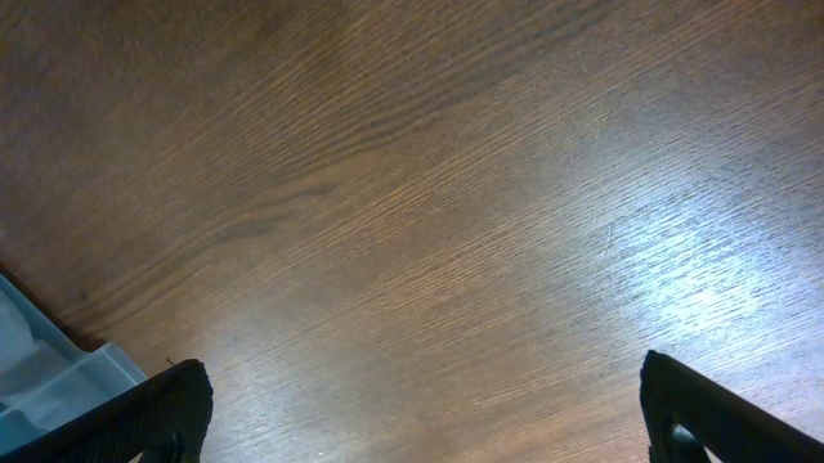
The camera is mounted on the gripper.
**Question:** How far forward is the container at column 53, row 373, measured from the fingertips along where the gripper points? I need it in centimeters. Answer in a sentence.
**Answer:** In the gripper's forward direction, the gap from the tips to the container at column 53, row 373 measures 14.9 cm.

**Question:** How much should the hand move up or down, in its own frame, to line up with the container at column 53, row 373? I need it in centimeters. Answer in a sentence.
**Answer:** In the gripper frame, the vertical correction needed to align with the container at column 53, row 373 is 14.2 cm down.

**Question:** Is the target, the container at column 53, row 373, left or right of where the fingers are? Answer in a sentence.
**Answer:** In the photo, the container at column 53, row 373 is found to the left of the gripper.

